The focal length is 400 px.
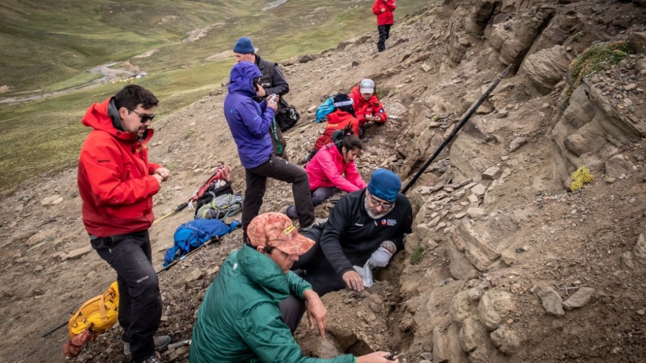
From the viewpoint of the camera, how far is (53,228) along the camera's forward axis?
1236 centimetres

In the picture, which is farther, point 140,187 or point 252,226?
point 140,187

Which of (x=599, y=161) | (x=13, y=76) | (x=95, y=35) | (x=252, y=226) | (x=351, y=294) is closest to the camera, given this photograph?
(x=252, y=226)

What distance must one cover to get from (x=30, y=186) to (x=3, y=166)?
4222 millimetres

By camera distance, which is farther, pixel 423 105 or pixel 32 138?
pixel 32 138

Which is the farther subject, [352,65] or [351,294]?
[352,65]

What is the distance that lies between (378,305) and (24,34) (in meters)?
90.3

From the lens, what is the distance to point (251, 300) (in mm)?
3422

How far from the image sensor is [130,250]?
496cm

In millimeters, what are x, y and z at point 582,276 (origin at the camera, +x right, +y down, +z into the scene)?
(2314, 847, 3607)

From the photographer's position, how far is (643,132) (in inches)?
173

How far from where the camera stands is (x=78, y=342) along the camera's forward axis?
6016 millimetres

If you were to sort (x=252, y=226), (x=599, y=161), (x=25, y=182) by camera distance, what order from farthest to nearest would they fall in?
(x=25, y=182) → (x=599, y=161) → (x=252, y=226)

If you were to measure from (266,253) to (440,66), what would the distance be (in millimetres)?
9750

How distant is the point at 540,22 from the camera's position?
7.78 m

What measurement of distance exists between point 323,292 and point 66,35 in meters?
89.7

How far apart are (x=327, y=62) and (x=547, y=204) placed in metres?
17.1

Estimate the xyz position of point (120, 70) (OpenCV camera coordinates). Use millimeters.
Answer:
(-28139, -15515, 56312)

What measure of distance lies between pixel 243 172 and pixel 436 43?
7576 mm

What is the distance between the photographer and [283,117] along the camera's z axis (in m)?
11.9

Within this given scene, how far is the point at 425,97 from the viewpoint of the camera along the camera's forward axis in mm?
10180

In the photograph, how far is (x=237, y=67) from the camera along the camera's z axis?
259 inches

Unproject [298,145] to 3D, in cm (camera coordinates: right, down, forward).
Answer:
(-72, -106, 1179)
